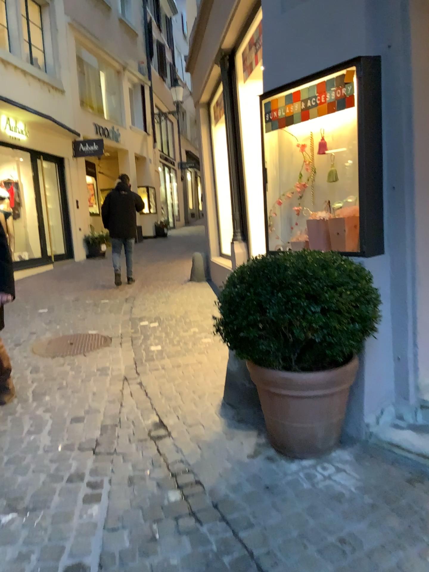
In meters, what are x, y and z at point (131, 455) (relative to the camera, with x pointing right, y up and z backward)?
(-0.42, -0.91, -2.45)

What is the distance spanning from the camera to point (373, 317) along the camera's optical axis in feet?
7.43

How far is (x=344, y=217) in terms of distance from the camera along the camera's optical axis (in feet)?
8.36

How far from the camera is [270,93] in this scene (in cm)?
281

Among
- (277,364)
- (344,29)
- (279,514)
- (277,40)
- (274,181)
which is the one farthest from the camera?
(274,181)

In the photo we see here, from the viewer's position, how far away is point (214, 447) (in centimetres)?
249

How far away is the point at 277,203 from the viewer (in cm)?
306

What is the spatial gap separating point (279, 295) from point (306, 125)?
1.27 m

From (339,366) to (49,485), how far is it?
1.47 m

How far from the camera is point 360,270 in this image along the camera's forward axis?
2.27 m

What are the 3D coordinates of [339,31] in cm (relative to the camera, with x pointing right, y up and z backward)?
(64, 126, -240)

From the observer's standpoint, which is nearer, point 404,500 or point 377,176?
point 404,500

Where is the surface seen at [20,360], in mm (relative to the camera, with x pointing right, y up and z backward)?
(-1634, -676, -4008)

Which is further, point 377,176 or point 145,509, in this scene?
point 377,176

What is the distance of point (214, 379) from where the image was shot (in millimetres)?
3396

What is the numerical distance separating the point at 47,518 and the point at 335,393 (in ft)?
4.48

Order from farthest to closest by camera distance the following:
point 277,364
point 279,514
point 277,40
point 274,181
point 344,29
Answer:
point 274,181
point 277,40
point 344,29
point 277,364
point 279,514

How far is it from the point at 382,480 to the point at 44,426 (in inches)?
73.9

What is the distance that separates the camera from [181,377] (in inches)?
137

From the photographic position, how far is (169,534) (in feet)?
6.05

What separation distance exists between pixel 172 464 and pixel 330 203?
1628mm

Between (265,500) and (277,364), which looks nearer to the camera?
(265,500)

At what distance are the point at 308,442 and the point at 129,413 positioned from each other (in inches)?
46.6
